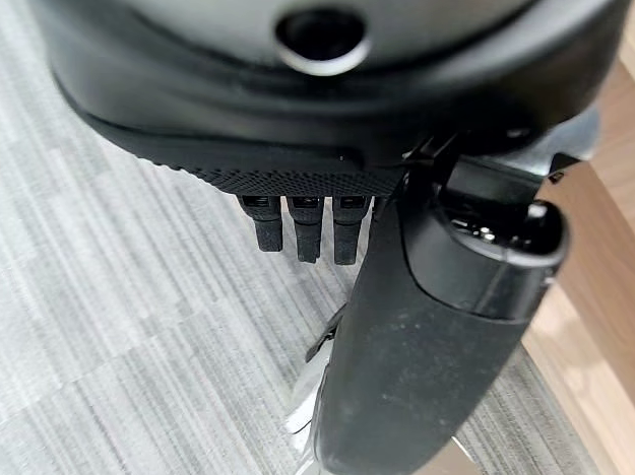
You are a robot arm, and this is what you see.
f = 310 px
The point at (367, 307) and the point at (76, 347): which is further from the camera? -> The point at (76, 347) is more distant.
The point at (92, 263) and the point at (392, 25): which is further from the camera? -> The point at (92, 263) is more distant.
The point at (525, 8) and the point at (405, 362): which is further from the camera? -> The point at (405, 362) is more distant.
